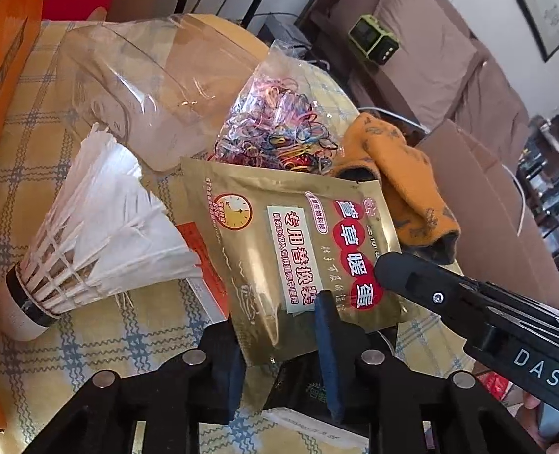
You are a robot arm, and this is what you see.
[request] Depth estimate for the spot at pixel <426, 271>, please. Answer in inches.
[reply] 5.1 inches
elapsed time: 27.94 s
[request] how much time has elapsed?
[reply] 27.94 s
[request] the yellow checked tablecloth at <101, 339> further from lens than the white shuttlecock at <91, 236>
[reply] yes
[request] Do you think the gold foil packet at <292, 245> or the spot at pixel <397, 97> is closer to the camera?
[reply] the gold foil packet at <292, 245>
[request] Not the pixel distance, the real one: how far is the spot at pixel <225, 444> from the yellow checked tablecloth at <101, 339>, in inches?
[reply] 2.7 inches
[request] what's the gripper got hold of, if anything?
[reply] it looks like it's holding a gold packet with red and white labels.
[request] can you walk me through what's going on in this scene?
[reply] a black gripper is reaching over a table with a checked cloth, with a shiny gold packet at its jaws. around it are a white shuttlecock, a clear plastic container, a bag of colourful bands and an orange cloth. there's some brown furniture in the background.
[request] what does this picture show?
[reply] a black gripper with a gold packet over a cluttered table covered in a checked cloth.
